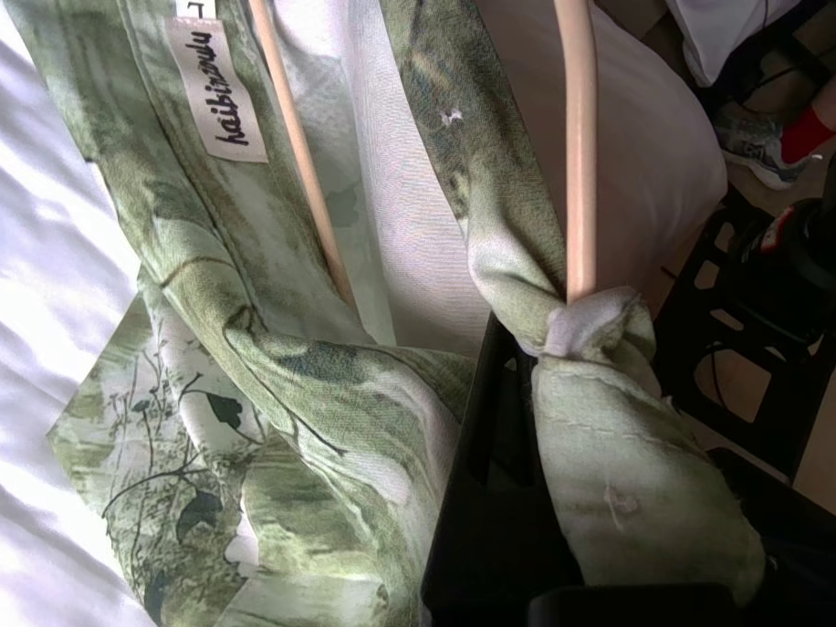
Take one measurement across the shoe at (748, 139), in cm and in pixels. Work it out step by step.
Actual size ~ 22.7 cm
Edges: (716, 119), (801, 173)
Size in pixels = sqrt((801 - 716)**2 + (173 - 119)**2) = 101 px
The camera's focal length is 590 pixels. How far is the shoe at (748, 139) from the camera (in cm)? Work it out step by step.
Distance from the camera = focal length * actual size / size in pixels = 590 * 22.7 / 101 = 132.6 cm
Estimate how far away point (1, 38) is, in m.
0.354
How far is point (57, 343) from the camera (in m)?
0.318
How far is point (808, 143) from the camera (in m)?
1.269
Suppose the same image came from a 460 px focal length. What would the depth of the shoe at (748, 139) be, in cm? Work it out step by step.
Distance from the camera = focal length * actual size / size in pixels = 460 * 22.7 / 101 = 103.4 cm
